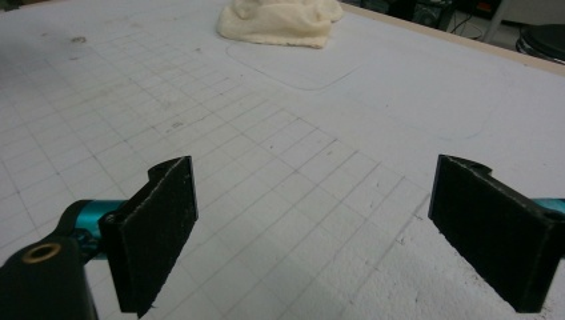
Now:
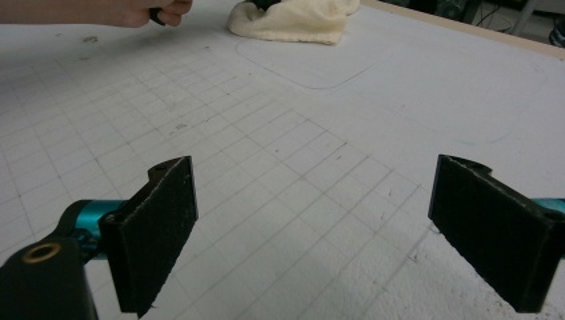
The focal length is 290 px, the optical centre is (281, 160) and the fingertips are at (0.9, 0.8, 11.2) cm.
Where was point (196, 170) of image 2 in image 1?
[195, 167]
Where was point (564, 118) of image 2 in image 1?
[528, 116]
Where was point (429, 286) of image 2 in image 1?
[415, 264]
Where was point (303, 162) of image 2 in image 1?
[296, 157]
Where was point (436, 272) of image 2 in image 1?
[421, 252]
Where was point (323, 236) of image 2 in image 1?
[318, 223]
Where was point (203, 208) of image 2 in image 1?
[203, 202]
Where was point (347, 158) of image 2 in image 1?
[337, 153]
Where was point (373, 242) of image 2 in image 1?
[364, 227]
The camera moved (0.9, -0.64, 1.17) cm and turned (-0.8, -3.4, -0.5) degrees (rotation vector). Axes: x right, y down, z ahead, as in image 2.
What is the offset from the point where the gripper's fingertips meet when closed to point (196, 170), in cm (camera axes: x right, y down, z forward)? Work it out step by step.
Same point in image 1: (195, 167)
Lens distortion: small
With the camera's turn undone = (195, 167) rotated by (0.8, 3.4, 0.5) degrees = (213, 162)
Shift in x = 213 - 196 = 17 px
Pixels from centre = 213 - 281 = -68 px
Depth = (focal length * move right - pixels from centre * move ahead) / shift = (290 * 0.9 - (-68) * 1.17) / 17 = (261 - (-79.56)) / 17 = 340.56 / 17 = 20.0 cm
Right of the camera = (x - centre x) * depth / focal length = (196 - 281) * 20.0 / 290 = -5.9 cm
Down from the camera = (y - centre y) * depth / focal length = (170 - 160) * 20.0 / 290 = 0.7 cm
From the fingertips = (right, down, depth) - fingertips = (-5.9, 0.7, 20.0) - (0.9, 0.8, 11.2) = (-6.8, -0.1, 8.8) cm
If I closed now, would that point be between the fingertips? no
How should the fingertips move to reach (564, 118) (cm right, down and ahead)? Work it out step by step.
Same point in image 1: (528, 116)
Lens distortion: small
With the camera's turn undone = (528, 116) rotated by (0.8, 3.4, 0.5) degrees = (560, 112)
Shift in y = 112 - 118 = -6 px, too small to triangulate
Estimated depth ~ 23.2 cm
Right of the camera ~ 22.8 cm
Down from the camera ~ -3.4 cm
From the fingertips = (right, down, depth) - fingertips = (22.8, -3.4, 23.2) - (0.9, 0.8, 11.2) = (21.9, -4.2, 12.0) cm
If I closed now, would that point be between the fingertips? no
